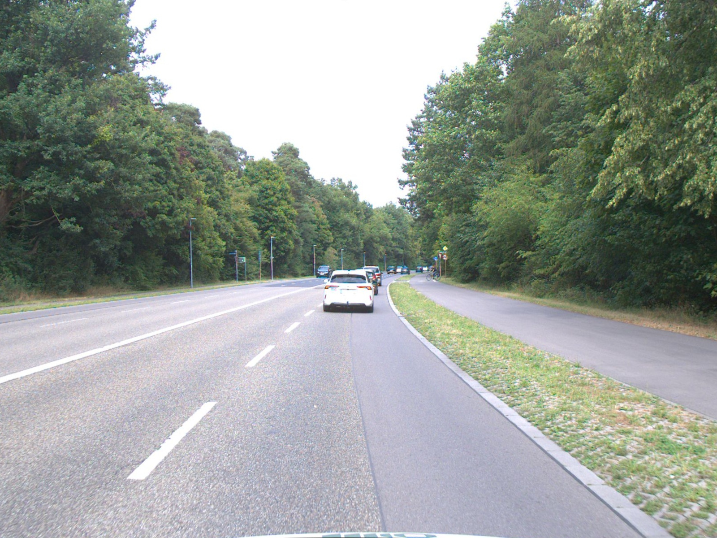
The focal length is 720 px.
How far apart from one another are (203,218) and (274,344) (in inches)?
1864

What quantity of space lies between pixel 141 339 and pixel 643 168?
41.2 ft

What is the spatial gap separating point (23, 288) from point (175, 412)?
31096mm

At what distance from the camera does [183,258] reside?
6029cm

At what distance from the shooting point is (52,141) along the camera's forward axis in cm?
3292

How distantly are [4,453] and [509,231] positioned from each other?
125 feet

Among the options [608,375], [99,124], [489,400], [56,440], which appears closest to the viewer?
[56,440]

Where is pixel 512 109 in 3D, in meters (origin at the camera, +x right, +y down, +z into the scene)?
(10.04, -9.95, 47.50)

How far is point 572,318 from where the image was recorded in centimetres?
2102

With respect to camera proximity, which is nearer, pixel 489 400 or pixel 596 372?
pixel 489 400

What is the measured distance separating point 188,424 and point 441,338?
9.48 m

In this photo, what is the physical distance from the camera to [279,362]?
11.6m

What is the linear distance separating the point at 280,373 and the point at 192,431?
12.5 ft

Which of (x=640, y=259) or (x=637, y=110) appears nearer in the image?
(x=637, y=110)

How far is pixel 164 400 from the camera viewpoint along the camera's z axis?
8050mm

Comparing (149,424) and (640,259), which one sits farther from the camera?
(640,259)

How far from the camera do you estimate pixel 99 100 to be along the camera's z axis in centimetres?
3603

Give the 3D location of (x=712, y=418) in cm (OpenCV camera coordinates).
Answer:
(354, 143, 734)

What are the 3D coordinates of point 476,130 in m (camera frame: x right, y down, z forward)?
(8.80, -9.83, 54.16)

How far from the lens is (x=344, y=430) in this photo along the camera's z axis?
22.2 ft

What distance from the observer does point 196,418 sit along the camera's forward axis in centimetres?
713

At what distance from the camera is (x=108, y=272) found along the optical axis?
159 feet

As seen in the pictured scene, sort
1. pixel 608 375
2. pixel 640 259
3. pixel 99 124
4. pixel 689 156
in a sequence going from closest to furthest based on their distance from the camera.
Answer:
pixel 608 375 → pixel 689 156 → pixel 640 259 → pixel 99 124
